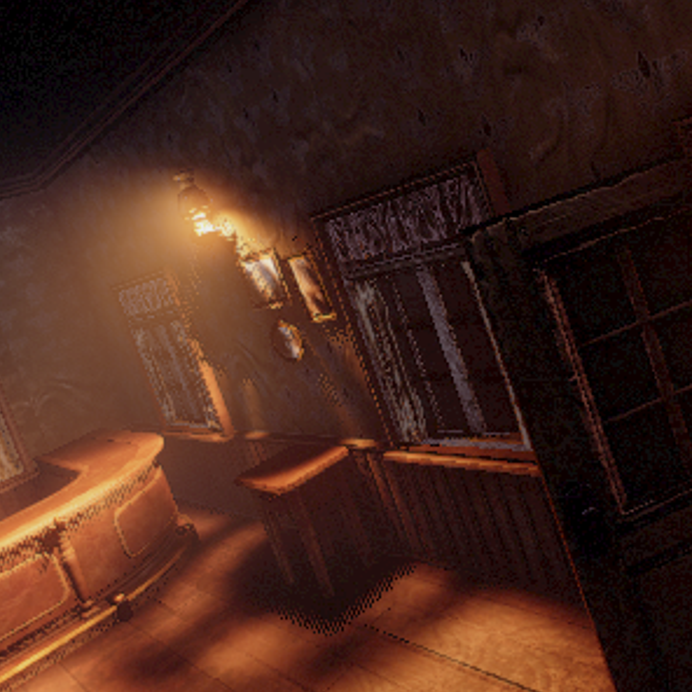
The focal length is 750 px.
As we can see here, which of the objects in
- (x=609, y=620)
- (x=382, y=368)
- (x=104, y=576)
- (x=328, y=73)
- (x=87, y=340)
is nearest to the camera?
(x=609, y=620)

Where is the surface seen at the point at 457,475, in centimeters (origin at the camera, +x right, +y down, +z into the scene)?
(68, 74, 456)

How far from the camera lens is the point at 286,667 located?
472 centimetres

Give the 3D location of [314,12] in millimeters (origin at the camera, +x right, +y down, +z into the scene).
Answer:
(-174, -1872, 4008)

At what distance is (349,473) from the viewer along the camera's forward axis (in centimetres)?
558

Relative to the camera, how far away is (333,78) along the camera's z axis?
410 cm

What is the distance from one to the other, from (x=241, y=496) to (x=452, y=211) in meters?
4.35

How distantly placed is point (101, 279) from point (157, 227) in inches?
75.3

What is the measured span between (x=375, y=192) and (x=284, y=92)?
1.01 m

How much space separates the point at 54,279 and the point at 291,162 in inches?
198

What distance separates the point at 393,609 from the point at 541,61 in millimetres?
3375

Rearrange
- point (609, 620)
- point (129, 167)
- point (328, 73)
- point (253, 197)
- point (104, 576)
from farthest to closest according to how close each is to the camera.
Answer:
point (129, 167) → point (104, 576) → point (253, 197) → point (328, 73) → point (609, 620)

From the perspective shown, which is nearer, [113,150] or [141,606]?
[141,606]

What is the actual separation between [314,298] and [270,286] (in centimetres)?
52

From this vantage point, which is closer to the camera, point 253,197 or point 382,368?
point 382,368

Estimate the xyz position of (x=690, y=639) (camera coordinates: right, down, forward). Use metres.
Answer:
(1.30, 1.08, 2.85)

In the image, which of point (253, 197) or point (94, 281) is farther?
point (94, 281)

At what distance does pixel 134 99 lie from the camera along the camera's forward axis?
5.93 m

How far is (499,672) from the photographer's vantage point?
3.86m

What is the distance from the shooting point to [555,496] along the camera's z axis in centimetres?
272

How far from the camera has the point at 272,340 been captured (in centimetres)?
574

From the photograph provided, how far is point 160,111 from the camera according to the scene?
5871 millimetres

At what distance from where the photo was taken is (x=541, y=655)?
384 cm
